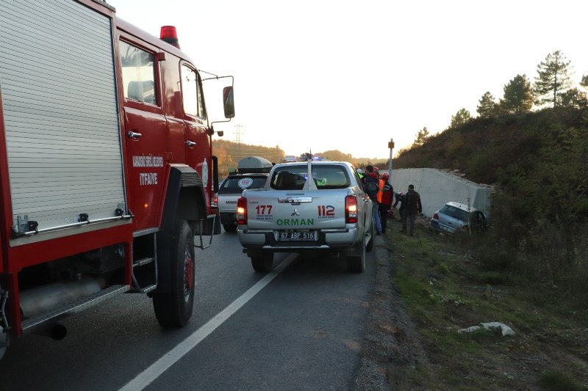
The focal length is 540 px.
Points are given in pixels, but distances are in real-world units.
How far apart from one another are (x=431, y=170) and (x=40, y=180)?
3326cm

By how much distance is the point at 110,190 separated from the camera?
429 cm

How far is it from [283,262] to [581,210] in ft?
33.5

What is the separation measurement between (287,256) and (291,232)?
9.20 feet

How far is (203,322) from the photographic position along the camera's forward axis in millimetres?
5969

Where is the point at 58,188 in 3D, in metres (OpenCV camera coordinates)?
(-1.58, -0.05, 3.59)

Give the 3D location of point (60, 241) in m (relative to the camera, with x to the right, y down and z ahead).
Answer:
(-1.55, 0.31, 3.57)

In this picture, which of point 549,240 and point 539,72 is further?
point 539,72

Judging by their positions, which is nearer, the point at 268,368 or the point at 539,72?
the point at 268,368

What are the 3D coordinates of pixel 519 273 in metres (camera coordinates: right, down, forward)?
(4.87, 1.68, 11.62)

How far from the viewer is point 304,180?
913 cm

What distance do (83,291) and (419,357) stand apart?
3.24 metres

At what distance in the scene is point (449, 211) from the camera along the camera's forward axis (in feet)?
74.0

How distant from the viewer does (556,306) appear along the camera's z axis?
8.92 metres

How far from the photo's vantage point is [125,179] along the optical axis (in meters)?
4.51

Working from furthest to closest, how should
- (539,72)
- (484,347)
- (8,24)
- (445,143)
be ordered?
(539,72)
(445,143)
(484,347)
(8,24)

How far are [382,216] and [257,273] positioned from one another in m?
7.82

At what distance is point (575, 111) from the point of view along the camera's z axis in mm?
36094

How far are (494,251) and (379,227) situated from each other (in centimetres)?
316

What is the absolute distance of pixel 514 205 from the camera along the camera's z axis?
59.2ft

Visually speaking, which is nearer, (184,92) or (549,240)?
(184,92)

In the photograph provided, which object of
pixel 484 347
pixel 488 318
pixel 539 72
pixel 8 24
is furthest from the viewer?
pixel 539 72

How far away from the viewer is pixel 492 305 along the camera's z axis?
8.33 m
